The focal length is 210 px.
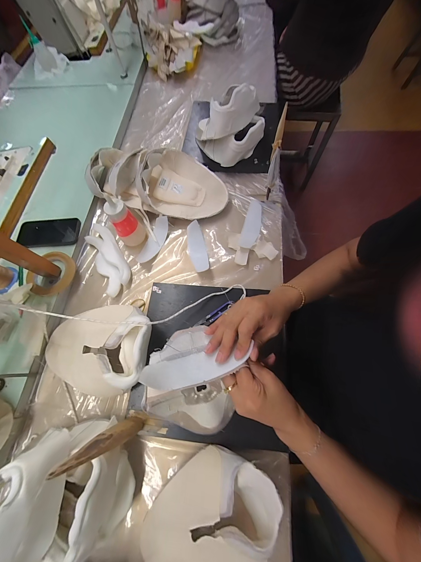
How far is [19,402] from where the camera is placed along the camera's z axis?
433 mm

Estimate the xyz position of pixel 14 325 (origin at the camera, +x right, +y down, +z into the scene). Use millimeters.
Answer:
(-451, 102, 487)

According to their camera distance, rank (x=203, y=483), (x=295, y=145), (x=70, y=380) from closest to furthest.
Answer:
(x=203, y=483)
(x=70, y=380)
(x=295, y=145)

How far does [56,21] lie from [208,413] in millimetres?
1392

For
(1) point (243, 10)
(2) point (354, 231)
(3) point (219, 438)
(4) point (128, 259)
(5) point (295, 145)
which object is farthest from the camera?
(5) point (295, 145)

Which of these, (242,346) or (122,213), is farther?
(122,213)

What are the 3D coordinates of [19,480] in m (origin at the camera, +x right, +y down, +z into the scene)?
(-0.243, 0.254, 0.269)

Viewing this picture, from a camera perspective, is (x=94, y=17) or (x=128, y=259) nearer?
(x=128, y=259)

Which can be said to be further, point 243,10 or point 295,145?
point 295,145

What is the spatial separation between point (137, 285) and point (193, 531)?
460 mm

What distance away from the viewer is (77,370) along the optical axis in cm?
42.3

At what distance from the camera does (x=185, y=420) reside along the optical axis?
0.377 m

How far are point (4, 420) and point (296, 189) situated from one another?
1.698 m

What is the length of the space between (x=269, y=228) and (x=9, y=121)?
110.2cm

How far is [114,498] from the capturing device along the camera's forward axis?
1.141ft

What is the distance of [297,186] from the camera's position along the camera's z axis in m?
1.454

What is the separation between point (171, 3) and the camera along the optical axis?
2.914 ft

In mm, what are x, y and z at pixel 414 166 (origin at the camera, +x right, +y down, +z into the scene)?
(1455, -815, 1512)

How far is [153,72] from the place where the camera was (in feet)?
2.841

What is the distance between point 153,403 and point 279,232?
1.577ft

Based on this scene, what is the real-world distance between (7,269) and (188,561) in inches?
26.89

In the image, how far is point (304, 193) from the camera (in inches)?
57.52

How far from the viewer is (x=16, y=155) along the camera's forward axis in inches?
26.56
